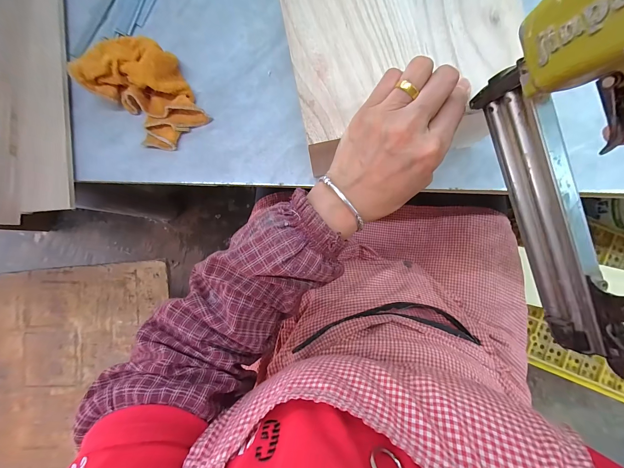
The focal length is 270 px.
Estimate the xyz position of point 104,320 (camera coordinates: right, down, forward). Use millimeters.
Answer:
(-449, 188, 590)

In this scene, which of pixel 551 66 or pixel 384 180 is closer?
pixel 551 66

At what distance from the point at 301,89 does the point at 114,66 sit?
0.246 m

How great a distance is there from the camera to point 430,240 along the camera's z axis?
1.535 feet

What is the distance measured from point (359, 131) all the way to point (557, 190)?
13.6 cm

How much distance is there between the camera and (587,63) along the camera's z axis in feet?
0.398

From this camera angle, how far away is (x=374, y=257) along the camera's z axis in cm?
46.6

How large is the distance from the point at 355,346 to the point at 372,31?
11.78 inches

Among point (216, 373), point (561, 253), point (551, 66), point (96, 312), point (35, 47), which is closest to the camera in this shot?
point (551, 66)

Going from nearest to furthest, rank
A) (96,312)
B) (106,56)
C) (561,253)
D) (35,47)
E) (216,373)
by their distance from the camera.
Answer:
1. (561,253)
2. (216,373)
3. (106,56)
4. (35,47)
5. (96,312)

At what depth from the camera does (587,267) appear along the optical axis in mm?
178

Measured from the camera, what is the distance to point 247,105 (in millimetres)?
347

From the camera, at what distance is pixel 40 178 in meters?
0.347

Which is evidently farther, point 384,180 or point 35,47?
point 35,47

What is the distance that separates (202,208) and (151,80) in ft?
2.583

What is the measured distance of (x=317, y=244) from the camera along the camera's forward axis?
8.52 inches

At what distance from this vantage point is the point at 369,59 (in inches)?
8.96

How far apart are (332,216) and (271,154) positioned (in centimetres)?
16.5

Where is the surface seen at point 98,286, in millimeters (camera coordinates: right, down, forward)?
(-478, 118, 610)

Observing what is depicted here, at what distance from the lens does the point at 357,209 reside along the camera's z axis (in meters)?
0.217

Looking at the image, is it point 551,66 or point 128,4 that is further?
point 128,4

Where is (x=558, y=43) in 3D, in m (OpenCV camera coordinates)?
(0.116, -0.090, 0.128)

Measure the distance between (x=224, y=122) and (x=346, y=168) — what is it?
0.210 m
